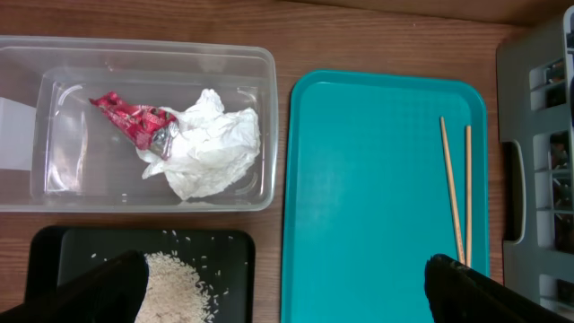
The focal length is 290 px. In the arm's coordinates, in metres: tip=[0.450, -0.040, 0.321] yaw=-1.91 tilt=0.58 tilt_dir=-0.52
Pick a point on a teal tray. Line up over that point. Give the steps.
Teal tray: pixel (369, 218)
Spot straight below the gripper: (260, 211)
Offset right in the image ≈ 0.160 m
Offset up in the image ≈ -0.009 m
Image right, in the arm's axes = (cos(yaw), sin(yaw)) = (cos(-1.91), sin(-1.91)) = (-0.333, -0.943)
Image up, in the arm's axes = (-sin(yaw), cos(yaw)) = (0.943, -0.333)
Move = offset right * image right + offset up * image up = 0.160 * (-0.333, -0.943) + (-0.009) * (0.943, -0.333) = (-0.062, -0.148) m
Target = tip + move = (0.450, -0.040) + (-0.062, -0.148) = (0.388, -0.188) m
Length of the move = sqrt((-0.062)^2 + (-0.148)^2) = 0.160 m
Lined up before moving (within 0.02 m)? 0.160 >= 0.02, so no
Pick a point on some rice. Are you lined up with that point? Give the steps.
Rice: pixel (176, 301)
Spot straight below the gripper: (260, 211)
Offset right in the image ≈ -0.110 m
Offset up in the image ≈ -0.117 m
Image right, in the arm's axes = (cos(yaw), sin(yaw)) = (cos(-1.91), sin(-1.91)) = (-0.333, -0.943)
Image up, in the arm's axes = (-sin(yaw), cos(yaw)) = (0.943, -0.333)
Move = offset right * image right + offset up * image up = -0.110 * (-0.333, -0.943) + (-0.117) * (0.943, -0.333) = (-0.074, 0.143) m
Target = tip + move = (0.450, -0.040) + (-0.074, 0.143) = (0.376, 0.103) m
Length of the move = sqrt((-0.074)^2 + 0.143^2) = 0.161 m
Lined up (within 0.02 m)? 0.161 >= 0.02, so no
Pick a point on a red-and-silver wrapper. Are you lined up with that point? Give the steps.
Red-and-silver wrapper: pixel (146, 124)
Spot straight below the gripper: (260, 211)
Offset right in the image ≈ -0.143 m
Offset up in the image ≈ 0.110 m
Image right, in the arm's axes = (cos(yaw), sin(yaw)) = (cos(-1.91), sin(-1.91)) = (-0.333, -0.943)
Image up, in the arm's axes = (-sin(yaw), cos(yaw)) = (0.943, -0.333)
Move = offset right * image right + offset up * image up = -0.143 * (-0.333, -0.943) + 0.110 * (0.943, -0.333) = (0.151, 0.098) m
Target = tip + move = (0.450, -0.040) + (0.151, 0.098) = (0.601, 0.058) m
Length of the move = sqrt(0.151^2 + 0.098^2) = 0.180 m
Lined up (within 0.02 m)? 0.180 >= 0.02, so no
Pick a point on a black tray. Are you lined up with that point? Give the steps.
Black tray: pixel (65, 246)
Spot straight below the gripper: (260, 211)
Offset right in the image ≈ -0.259 m
Offset up in the image ≈ -0.046 m
Image right, in the arm's axes = (cos(yaw), sin(yaw)) = (cos(-1.91), sin(-1.91)) = (-0.333, -0.943)
Image up, in the arm's axes = (-sin(yaw), cos(yaw)) = (0.943, -0.333)
Move = offset right * image right + offset up * image up = -0.259 * (-0.333, -0.943) + (-0.046) * (0.943, -0.333) = (0.043, 0.260) m
Target = tip + move = (0.450, -0.040) + (0.043, 0.260) = (0.493, 0.220) m
Length of the move = sqrt(0.043^2 + 0.260^2) = 0.264 m
Lined up (within 0.02 m)? 0.264 >= 0.02, so no
